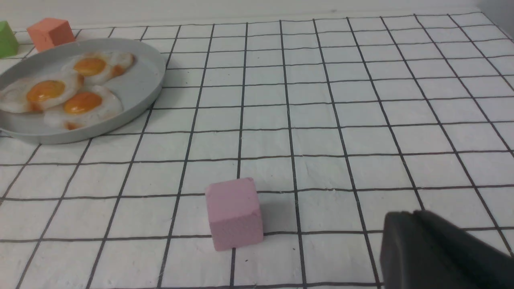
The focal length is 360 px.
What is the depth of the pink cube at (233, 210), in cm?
25.6
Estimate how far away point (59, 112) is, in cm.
37.1
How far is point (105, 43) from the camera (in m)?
0.462
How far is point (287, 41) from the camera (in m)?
0.489
